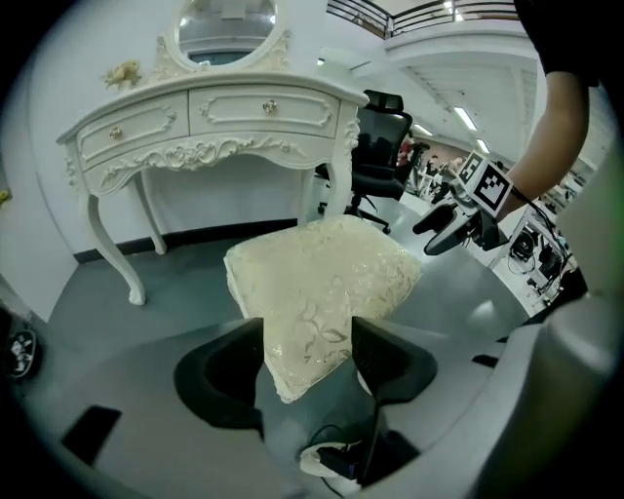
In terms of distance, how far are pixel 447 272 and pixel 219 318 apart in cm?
158.9

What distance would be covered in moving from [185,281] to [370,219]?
1.345 m

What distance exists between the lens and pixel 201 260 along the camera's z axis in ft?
2.389

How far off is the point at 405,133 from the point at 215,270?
1.648m

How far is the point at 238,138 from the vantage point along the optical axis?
0.303 m

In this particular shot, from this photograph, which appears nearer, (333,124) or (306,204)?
(333,124)

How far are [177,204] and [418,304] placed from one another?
1512 mm

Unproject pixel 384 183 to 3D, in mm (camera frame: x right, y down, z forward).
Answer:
(422, -366, 756)

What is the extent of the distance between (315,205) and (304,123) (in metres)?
1.109

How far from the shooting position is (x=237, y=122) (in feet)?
0.916

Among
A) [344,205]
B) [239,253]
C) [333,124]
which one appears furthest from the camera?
[344,205]

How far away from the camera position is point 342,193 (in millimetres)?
507

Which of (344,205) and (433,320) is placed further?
(433,320)

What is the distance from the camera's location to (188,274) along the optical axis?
25.47 inches

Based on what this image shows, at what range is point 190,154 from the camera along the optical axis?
0.275 metres

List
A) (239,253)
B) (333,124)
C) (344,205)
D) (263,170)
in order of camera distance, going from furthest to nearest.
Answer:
1. (263,170)
2. (344,205)
3. (333,124)
4. (239,253)

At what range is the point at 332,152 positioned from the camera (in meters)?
0.422

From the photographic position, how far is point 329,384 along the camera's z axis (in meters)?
0.425

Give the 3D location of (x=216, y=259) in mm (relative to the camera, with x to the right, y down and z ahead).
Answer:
(-531, 70, 755)

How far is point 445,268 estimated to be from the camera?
3.301ft

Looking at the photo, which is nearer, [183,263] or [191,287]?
[191,287]

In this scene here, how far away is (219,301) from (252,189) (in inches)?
24.45

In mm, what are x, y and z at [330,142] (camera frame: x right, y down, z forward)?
(59, -321, 395)
